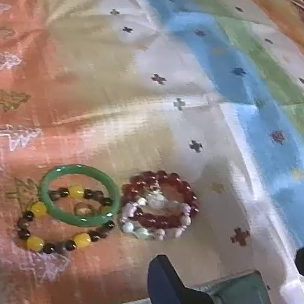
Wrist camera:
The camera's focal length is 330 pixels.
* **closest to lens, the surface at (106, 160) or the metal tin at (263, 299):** The metal tin at (263, 299).
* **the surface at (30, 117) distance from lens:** 32.8 centimetres.
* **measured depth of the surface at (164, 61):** 45.2 centimetres.
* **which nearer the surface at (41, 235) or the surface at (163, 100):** The surface at (41, 235).
